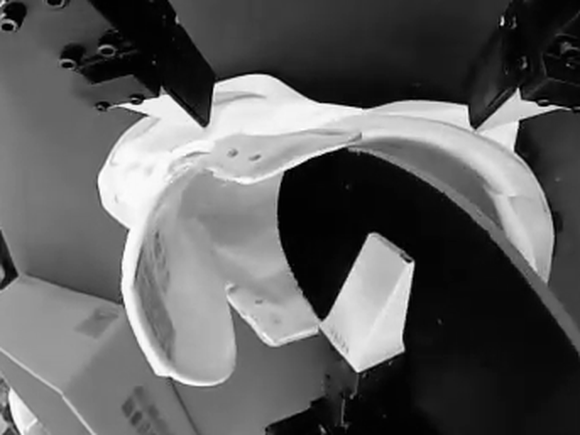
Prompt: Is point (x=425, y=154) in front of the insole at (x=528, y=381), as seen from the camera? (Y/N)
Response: N

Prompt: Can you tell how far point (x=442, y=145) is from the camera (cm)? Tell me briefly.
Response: Roughly 11.9 cm from the viewpoint.

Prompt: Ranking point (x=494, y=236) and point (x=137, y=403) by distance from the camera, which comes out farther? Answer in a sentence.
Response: It would be point (x=137, y=403).

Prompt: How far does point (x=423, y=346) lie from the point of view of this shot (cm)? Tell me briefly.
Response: About 10.3 cm from the camera.

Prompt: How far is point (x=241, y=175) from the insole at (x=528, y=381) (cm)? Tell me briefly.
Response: Roughly 10.6 cm.

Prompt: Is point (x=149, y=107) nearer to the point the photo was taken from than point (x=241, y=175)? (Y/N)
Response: Y

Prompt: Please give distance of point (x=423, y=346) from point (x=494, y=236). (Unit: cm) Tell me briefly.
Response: approx 5.0 cm

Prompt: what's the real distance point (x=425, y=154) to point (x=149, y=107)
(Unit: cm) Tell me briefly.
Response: Best guess: 9.5 cm.

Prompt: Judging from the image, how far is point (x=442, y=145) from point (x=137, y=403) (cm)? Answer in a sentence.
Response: That's roughly 42.8 cm.

